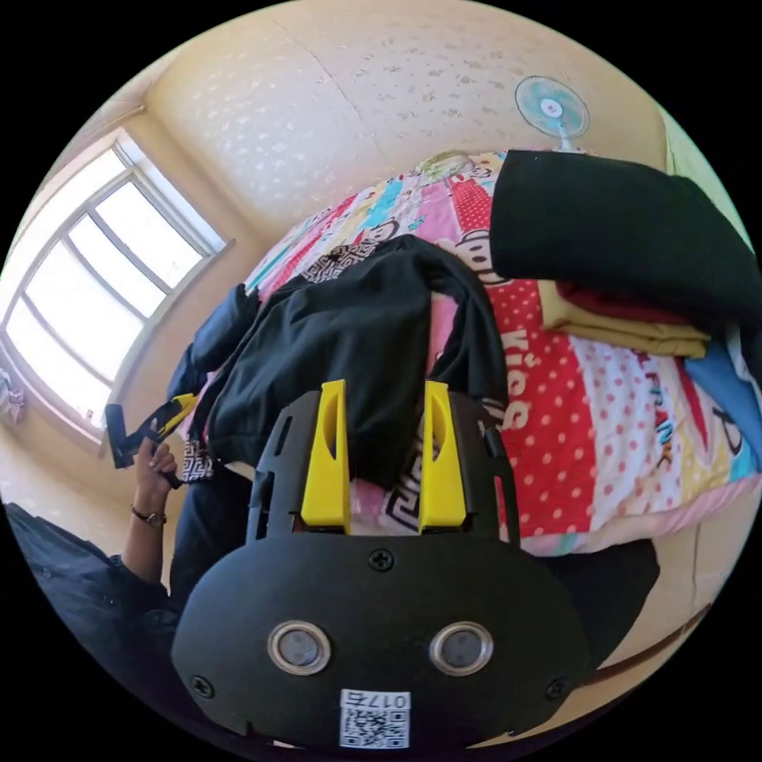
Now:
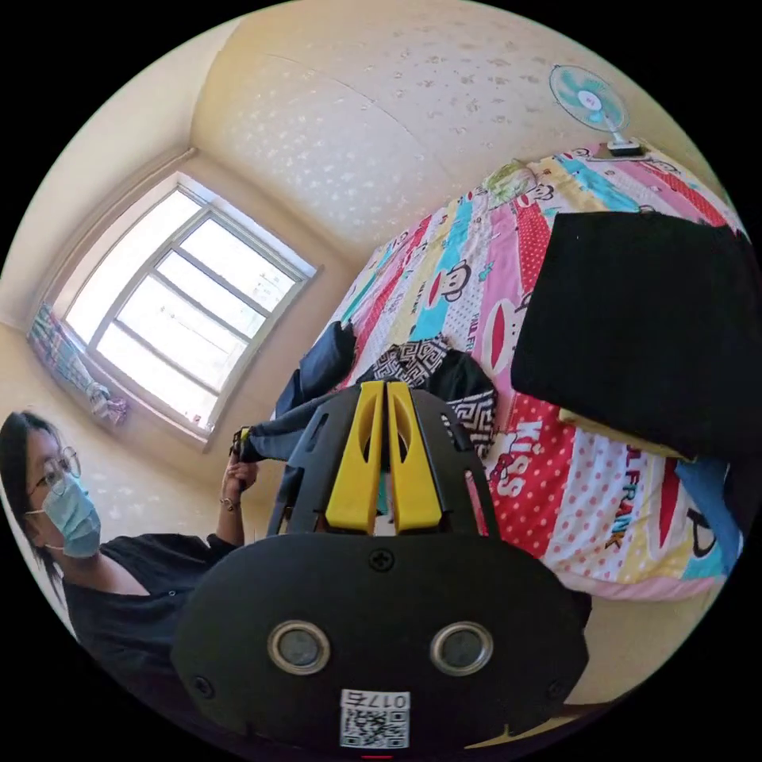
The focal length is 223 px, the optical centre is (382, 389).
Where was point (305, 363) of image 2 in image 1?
[200, 333]
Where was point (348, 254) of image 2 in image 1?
[263, 229]
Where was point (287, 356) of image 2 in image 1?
[183, 335]
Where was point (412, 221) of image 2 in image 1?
[336, 199]
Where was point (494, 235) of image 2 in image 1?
[424, 201]
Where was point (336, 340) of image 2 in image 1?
[237, 300]
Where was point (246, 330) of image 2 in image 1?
[144, 309]
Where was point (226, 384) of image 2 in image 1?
[120, 372]
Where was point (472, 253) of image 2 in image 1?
[401, 212]
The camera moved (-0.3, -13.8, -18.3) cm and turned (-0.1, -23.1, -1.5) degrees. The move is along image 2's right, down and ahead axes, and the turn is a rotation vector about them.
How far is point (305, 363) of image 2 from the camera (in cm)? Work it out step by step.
Same point in image 1: (200, 333)
Lens distortion: too large to triangulate
Depth by eye ≈ 135.0 cm
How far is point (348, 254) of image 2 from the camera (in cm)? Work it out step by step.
Same point in image 1: (263, 229)
Lens distortion: too large to triangulate
Depth by eye ≈ 258.4 cm
